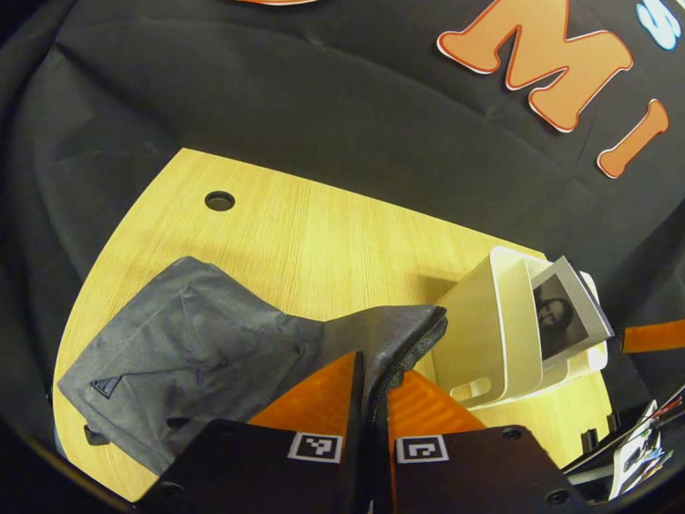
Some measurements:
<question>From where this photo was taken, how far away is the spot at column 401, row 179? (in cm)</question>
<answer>63.7</answer>
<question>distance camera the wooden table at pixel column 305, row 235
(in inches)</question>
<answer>21.4</answer>
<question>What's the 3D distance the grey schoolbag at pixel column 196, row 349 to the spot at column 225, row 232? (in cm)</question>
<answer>24.6</answer>
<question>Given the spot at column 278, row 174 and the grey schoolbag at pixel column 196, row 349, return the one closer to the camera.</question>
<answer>grey schoolbag at pixel column 196, row 349</answer>
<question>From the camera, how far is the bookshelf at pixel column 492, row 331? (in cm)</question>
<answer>34.7</answer>
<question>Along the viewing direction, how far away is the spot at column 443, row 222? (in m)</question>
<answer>0.741</answer>
